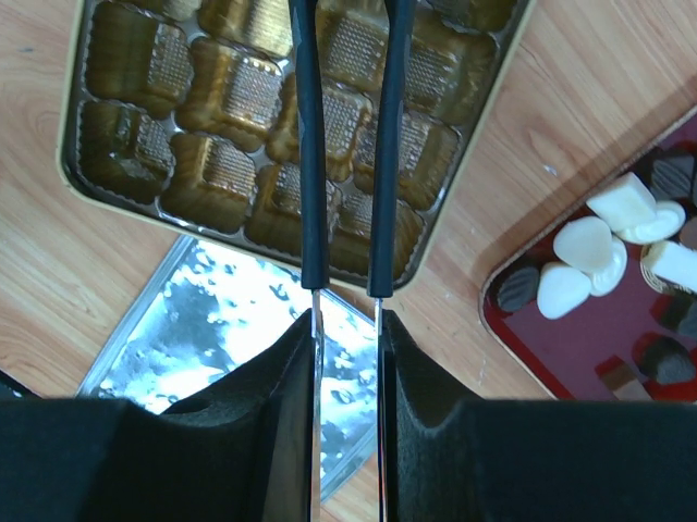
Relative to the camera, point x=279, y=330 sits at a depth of 31 centimetres.
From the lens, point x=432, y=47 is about 23 centimetres away.
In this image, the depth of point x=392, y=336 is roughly 11 centimetres.
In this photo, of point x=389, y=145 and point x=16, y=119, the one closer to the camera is point x=389, y=145.
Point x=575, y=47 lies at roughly 25 centimetres from the camera.
